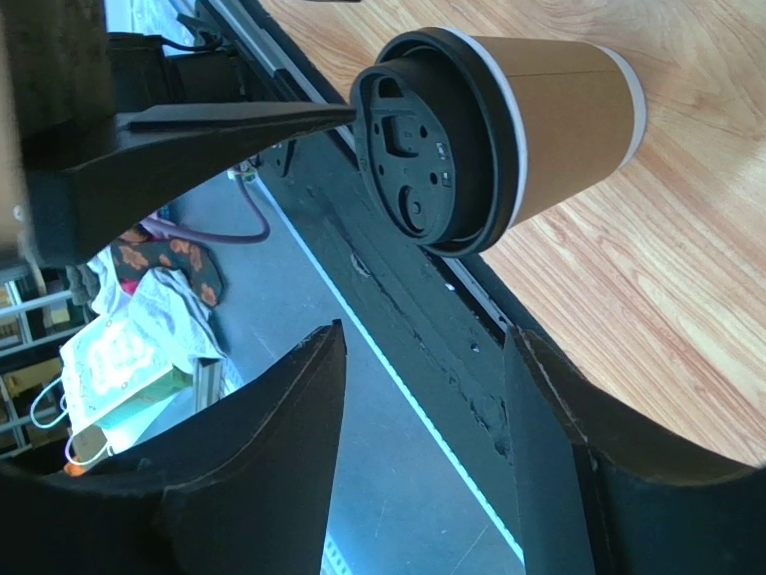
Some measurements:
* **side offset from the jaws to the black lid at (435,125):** 4mm right.
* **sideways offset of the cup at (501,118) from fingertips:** 26mm right.
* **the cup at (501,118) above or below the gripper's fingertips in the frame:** Above.
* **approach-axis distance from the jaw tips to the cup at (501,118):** 95mm.
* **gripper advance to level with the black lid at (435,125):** 95mm.
